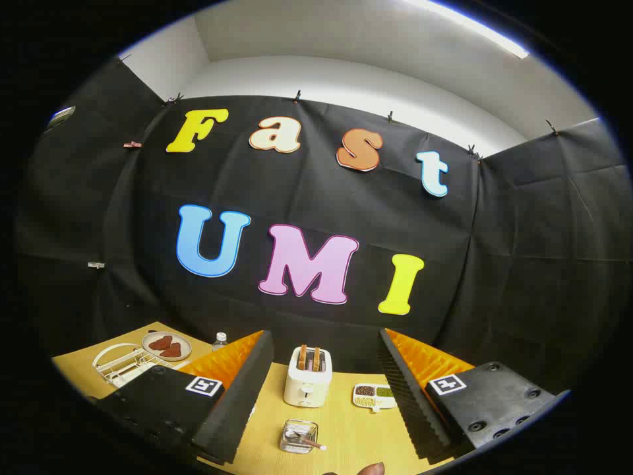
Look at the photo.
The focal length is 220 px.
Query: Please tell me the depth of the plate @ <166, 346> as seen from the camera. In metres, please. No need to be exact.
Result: 0.55
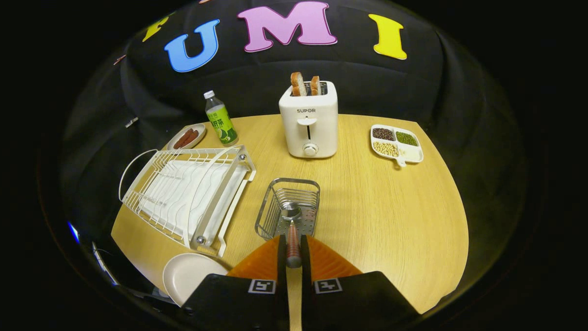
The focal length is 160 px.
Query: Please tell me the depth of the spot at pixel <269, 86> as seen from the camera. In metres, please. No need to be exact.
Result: 0.58
